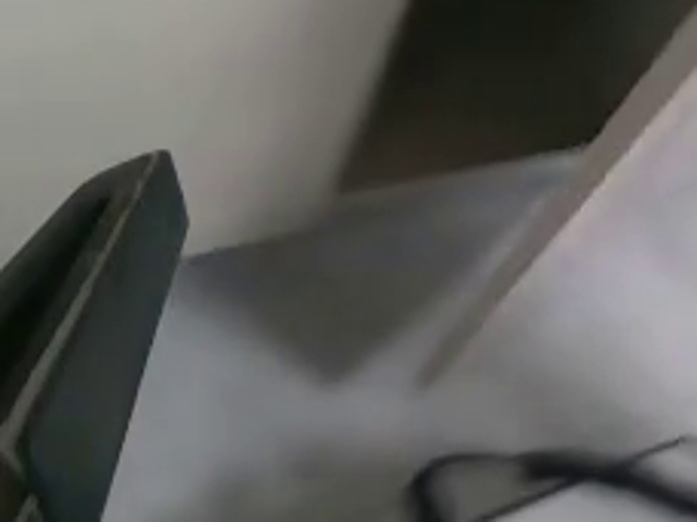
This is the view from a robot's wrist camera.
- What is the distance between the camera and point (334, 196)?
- about 83.9 cm
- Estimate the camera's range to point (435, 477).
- about 84.9 cm
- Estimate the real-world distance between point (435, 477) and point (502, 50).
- about 38.6 cm
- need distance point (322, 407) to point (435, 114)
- about 26.7 cm
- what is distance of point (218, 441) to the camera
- about 82.9 cm
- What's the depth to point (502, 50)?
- about 90.9 cm
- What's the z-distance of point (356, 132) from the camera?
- about 75.4 cm
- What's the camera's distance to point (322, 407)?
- about 85.8 cm
